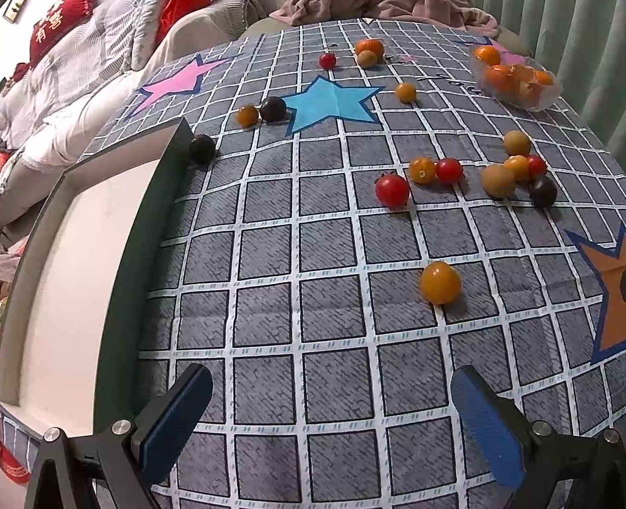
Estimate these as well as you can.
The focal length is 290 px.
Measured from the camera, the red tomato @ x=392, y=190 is 17.3 centimetres away.
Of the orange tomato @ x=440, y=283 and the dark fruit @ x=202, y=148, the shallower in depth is the orange tomato.
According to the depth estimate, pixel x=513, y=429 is 5.3 centimetres from the camera.
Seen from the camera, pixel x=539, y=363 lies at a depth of 11.6 centimetres.
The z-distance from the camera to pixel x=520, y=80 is 21.8 centimetres.
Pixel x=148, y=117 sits 34.0 centimetres from the camera.
